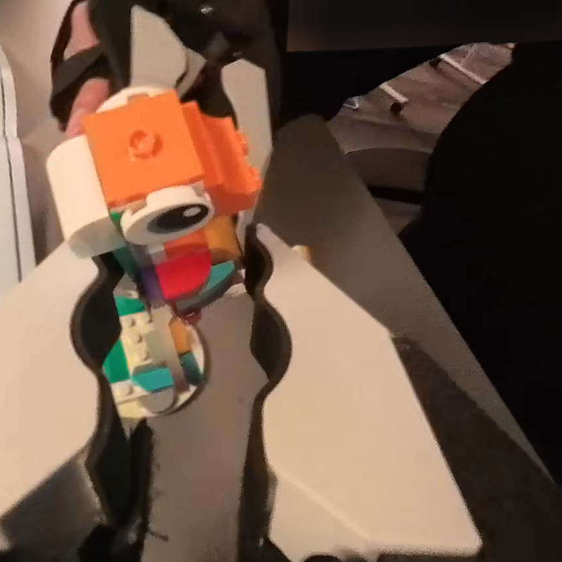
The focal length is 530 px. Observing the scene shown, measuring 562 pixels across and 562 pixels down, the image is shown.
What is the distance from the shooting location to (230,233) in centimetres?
12.2

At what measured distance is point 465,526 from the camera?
0.230 feet

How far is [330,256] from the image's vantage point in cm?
32.5

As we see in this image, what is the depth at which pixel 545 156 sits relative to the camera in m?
0.329

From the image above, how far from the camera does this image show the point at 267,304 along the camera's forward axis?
0.103 meters

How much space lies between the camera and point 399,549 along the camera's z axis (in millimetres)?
66
